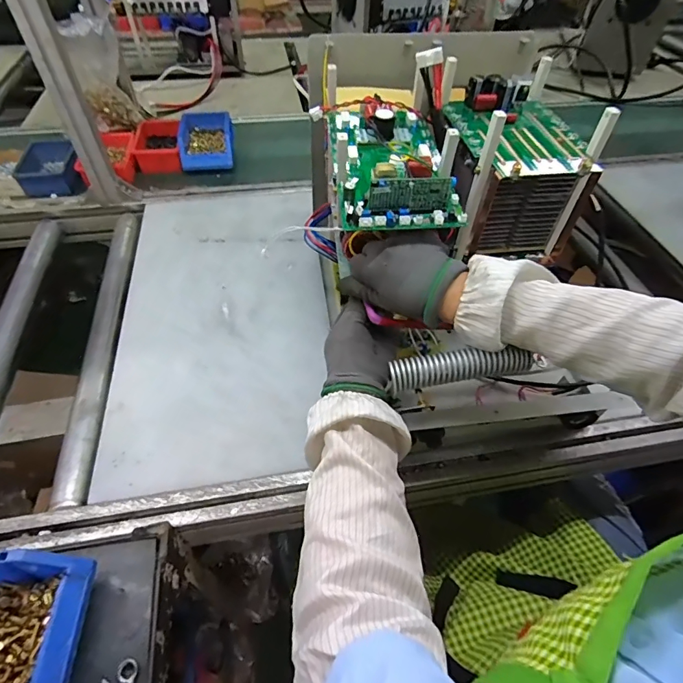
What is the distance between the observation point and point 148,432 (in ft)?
1.743

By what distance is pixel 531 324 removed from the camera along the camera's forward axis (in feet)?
1.246

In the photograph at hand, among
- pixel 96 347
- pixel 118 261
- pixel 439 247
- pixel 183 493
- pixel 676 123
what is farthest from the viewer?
pixel 676 123

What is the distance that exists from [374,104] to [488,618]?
24.47 inches

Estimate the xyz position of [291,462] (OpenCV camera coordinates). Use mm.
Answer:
(-60, 145, 514)

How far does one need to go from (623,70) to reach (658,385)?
1.489m

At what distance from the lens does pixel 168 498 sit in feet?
1.588

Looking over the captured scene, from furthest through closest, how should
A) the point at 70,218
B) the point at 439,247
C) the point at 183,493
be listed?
the point at 70,218
the point at 183,493
the point at 439,247

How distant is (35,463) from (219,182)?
2.286 ft

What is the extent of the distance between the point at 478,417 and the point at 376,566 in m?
0.216

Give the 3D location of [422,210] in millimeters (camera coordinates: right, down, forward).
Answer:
(82, -133, 435)

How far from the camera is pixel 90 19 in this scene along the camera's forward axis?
0.850m

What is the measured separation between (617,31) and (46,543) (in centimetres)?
181.7

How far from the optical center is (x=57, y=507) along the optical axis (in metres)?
0.488

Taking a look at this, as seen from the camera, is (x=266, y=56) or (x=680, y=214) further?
(x=266, y=56)

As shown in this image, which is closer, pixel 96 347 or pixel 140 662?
pixel 140 662

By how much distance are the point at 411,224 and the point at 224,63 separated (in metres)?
1.148

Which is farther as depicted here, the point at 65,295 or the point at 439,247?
the point at 65,295

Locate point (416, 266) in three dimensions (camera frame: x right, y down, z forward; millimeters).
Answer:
(76, -76, 435)

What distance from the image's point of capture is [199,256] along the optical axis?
0.739m

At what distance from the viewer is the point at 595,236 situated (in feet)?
2.781

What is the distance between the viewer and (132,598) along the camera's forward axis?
41.2 cm

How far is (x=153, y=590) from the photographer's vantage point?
0.417 metres
